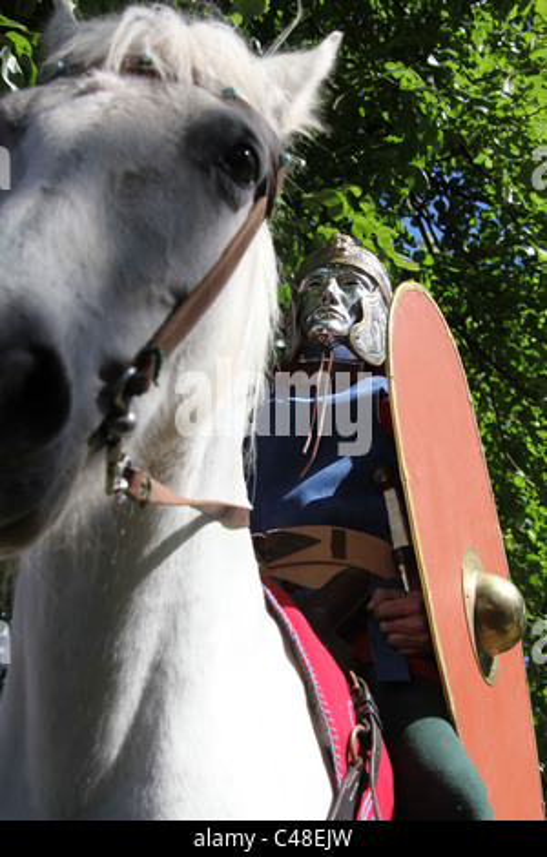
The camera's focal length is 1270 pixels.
what is distance of the leather bridle strap at pixel (194, 305) to the camera
1.50 m from the camera.
Guess how far the bridle is from the lens.
About 1.48 m from the camera.
How far into the scene is point (287, 542), counting from the camera?
Somewhere near 2.16 m.
At what distance from the camera does the metal face mask at pixel (341, 301) appear?
Looks like 2.54 m.
Which of the roman soldier and point (90, 345) is at the greater distance from the camera?
The roman soldier is the farther one.
